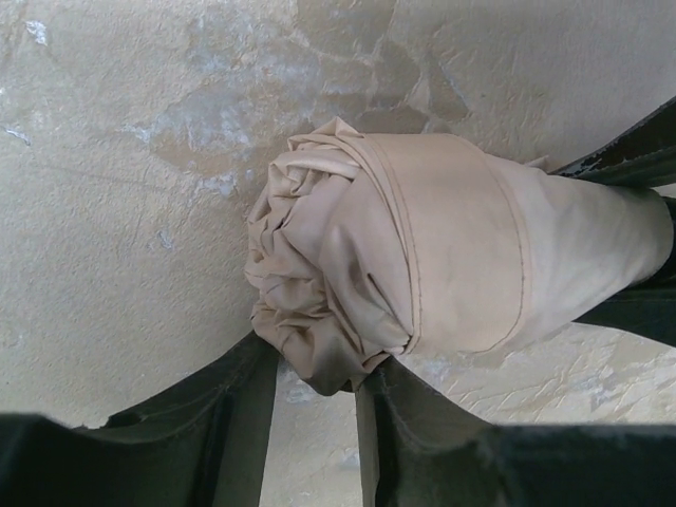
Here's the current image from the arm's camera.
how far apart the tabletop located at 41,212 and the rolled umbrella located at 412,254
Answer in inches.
Roughly 3.9 inches.

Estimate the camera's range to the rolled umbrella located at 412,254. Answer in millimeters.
Roughly 97 millimeters.

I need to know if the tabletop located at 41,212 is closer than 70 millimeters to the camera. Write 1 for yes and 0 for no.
0

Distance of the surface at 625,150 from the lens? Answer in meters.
Roughly 0.113 meters.

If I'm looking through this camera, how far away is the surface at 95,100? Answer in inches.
Roughly 4.6 inches.

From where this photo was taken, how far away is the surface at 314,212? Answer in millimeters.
Roughly 102 millimeters.

